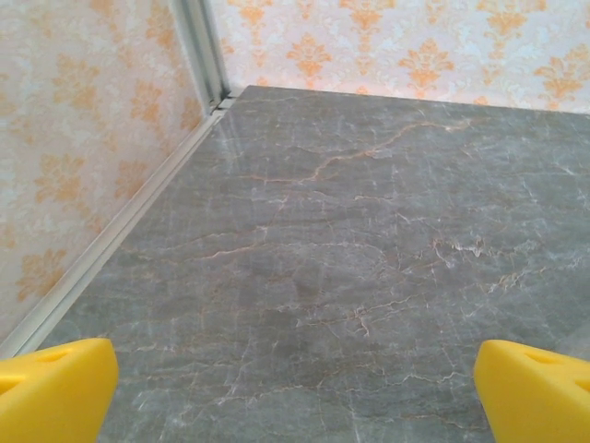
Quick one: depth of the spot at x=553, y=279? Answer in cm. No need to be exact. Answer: 26 cm
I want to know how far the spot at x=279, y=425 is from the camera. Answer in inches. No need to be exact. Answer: 9 in
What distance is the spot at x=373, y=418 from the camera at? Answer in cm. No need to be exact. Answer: 21 cm
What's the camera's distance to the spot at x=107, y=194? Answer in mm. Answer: 409 mm
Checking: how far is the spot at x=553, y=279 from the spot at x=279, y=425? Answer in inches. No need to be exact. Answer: 9 in
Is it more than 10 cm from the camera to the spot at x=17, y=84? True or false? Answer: True
